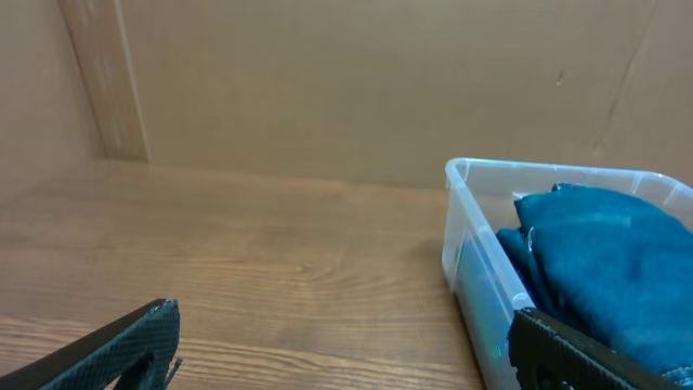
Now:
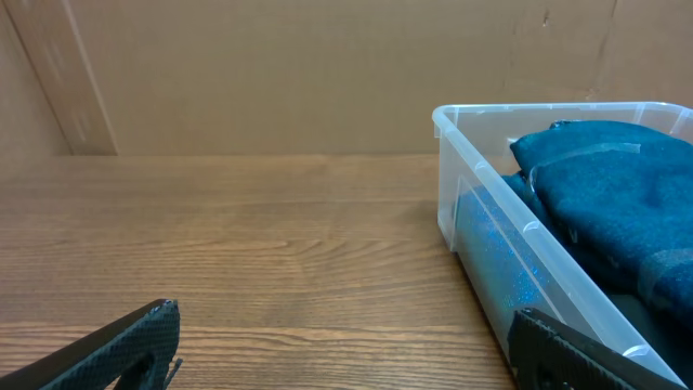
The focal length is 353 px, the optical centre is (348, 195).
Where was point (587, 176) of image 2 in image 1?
[579, 244]
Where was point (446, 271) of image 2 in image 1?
[445, 311]
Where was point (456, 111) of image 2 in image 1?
[467, 164]
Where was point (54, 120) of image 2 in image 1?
[95, 125]
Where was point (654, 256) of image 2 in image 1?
[623, 333]
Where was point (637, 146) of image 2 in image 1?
[627, 220]
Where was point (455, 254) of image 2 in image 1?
[454, 295]
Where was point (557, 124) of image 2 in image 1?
[559, 185]
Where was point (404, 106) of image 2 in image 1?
[420, 144]
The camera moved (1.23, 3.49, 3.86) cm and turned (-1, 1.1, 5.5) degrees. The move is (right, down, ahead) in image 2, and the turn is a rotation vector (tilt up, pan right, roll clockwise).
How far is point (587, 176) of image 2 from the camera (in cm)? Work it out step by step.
In image 1: (579, 244)
Lens distortion: small
With the camera's turn undone = (579, 244) rotated by (1, -1.1, -5.5) degrees = (572, 215)
Parallax in y = 215 - 176 = 39 px
Pixels from centre = 215 - 195 = 20 px
Depth = (focal length * move down - pixels from centre * move ahead) / parallax = (353 * 3.49 - 20 * 3.86) / 39 = (1231.97 - 77.2) / 39 = 1154.77 / 39 = 29.6 cm
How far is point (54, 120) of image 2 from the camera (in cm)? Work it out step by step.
In image 1: (95, 125)
Lens distortion: small
With the camera's turn undone = (95, 125) rotated by (1, -1.1, -5.5) degrees = (78, 143)
Parallax in x = 78 - 54 = 24 px
Pixels from centre = 78 - 348 = -270 px
Depth = (focal length * move right - pixels from centre * move ahead) / parallax = (353 * 1.23 - (-270) * 3.86) / 24 = (434.19 - (-1042.2)) / 24 = 1476.39 / 24 = 61.5 cm
